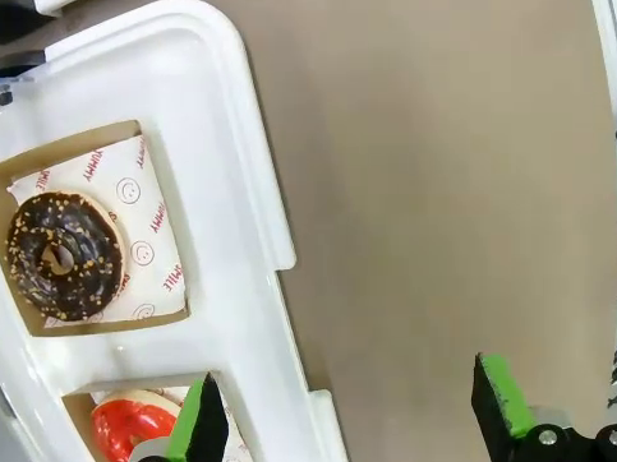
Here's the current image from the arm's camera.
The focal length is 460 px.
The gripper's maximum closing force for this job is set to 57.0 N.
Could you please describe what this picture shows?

A robot gripper with black and green fingers is over a brown surface beside a white tray-like object holding two donuts in small cardboard boxes, one with dark icing and one with red icing.

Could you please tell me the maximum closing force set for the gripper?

57.0 N

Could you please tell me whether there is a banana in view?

No, there isn't.

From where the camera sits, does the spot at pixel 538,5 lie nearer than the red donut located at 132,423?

yes

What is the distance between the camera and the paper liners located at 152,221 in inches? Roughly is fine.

about 12 inches

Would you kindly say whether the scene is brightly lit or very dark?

Brightly lit

